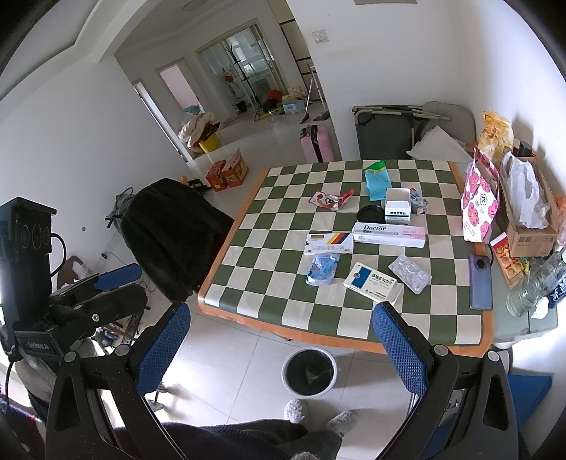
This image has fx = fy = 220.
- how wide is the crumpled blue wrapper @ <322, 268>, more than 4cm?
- Yep
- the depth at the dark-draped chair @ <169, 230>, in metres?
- 1.058m
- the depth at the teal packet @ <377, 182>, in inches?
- 26.5in
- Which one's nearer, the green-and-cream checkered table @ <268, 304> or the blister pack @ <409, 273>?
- The blister pack
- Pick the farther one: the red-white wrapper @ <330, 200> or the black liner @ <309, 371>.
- The black liner
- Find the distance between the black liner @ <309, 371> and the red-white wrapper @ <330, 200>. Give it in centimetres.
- 85.5cm
